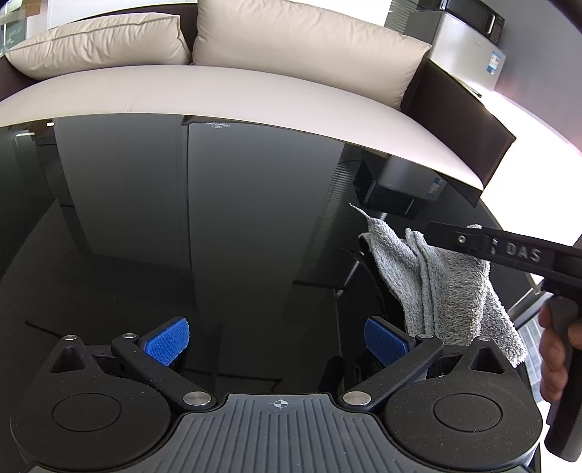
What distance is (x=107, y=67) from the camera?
725 mm

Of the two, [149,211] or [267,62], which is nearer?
[149,211]

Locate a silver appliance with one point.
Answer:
[469,50]

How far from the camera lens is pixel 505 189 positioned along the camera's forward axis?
3.468 ft

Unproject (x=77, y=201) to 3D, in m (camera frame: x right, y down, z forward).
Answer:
(-0.201, -0.052, 0.214)

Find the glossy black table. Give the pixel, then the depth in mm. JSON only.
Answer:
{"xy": [218, 226], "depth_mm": 225}

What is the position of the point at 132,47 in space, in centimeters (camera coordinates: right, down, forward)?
(-54.2, -76.4, 67.9)

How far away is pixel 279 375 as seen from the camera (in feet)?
0.498

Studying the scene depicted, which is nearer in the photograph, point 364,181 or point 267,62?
point 364,181

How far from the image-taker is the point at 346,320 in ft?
0.610

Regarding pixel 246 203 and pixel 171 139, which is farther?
pixel 171 139

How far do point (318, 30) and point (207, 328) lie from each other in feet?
3.533

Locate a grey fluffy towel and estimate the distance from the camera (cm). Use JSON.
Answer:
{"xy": [447, 291], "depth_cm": 18.0}

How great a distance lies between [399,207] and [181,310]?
0.872 feet

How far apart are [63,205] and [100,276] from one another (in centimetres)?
11.3

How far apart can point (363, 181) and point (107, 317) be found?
311 mm

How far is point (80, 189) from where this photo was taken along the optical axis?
0.227 meters

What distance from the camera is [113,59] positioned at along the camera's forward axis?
0.701 m

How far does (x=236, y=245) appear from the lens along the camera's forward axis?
8.44 inches

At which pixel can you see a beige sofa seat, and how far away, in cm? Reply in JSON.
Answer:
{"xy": [218, 91], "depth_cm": 58.1}

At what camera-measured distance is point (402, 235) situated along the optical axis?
0.872ft
